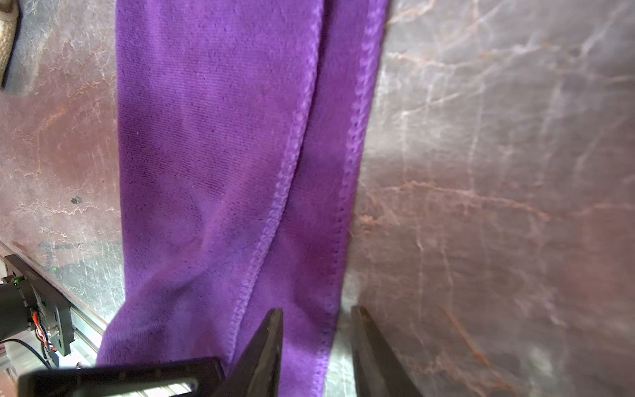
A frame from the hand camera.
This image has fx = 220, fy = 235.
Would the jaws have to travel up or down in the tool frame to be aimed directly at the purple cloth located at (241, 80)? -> up
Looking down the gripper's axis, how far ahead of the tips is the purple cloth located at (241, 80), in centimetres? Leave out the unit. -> 5.2
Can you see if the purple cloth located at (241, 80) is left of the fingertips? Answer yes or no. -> Yes.
